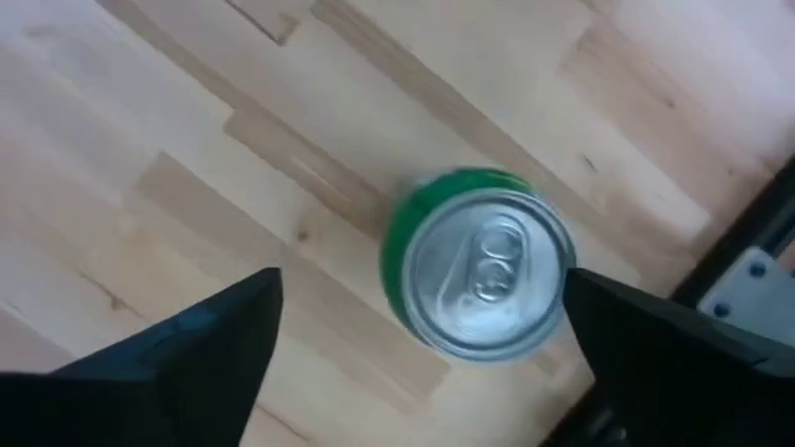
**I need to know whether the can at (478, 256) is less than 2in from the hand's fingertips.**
Yes

